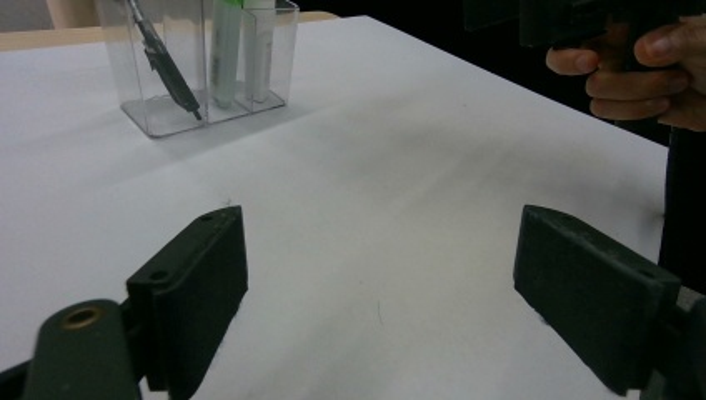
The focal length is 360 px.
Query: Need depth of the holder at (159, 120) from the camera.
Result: ~0.252 m
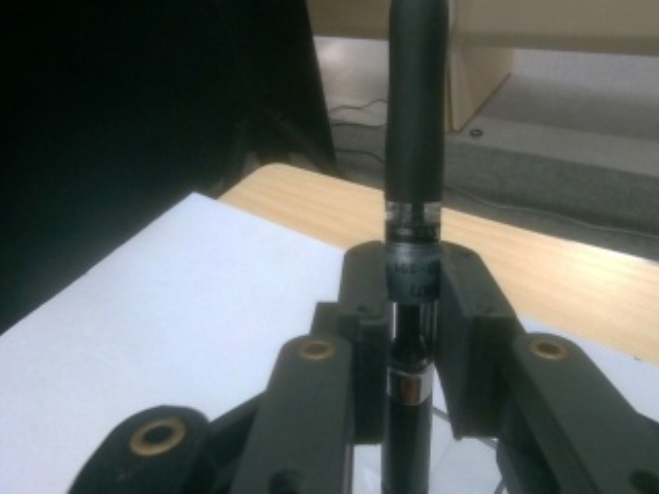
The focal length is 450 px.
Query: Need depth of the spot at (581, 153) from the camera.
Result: ~1.461 m
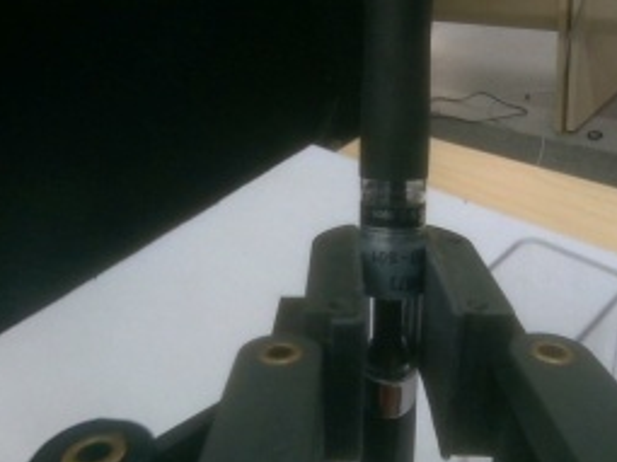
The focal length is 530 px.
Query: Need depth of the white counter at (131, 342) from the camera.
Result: ~0.378 m
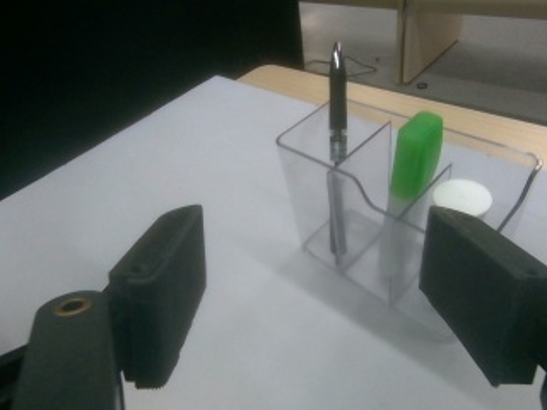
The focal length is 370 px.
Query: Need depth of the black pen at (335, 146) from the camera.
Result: ~0.247 m
